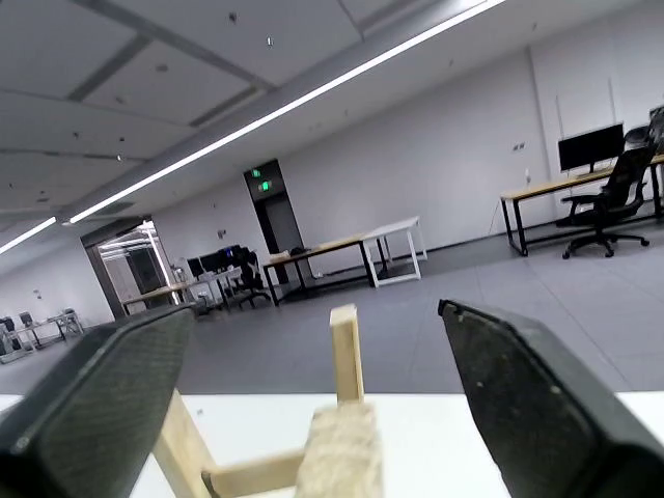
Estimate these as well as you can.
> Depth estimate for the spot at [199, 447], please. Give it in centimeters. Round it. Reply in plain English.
Along the camera's viewing axis, the spot at [199, 447] is 25 centimeters out.
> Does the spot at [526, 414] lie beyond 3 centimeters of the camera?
yes
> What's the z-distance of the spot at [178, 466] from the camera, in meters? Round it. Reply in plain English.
The range from the camera to the spot at [178, 466] is 0.23 meters.
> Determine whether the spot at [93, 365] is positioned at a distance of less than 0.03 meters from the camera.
no
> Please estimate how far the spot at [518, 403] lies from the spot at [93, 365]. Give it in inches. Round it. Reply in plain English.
Going straight from the spot at [518, 403] to the spot at [93, 365] covers 3 inches.
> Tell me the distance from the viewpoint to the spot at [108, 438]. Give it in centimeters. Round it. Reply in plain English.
The distance from the camera to the spot at [108, 438] is 6 centimeters.
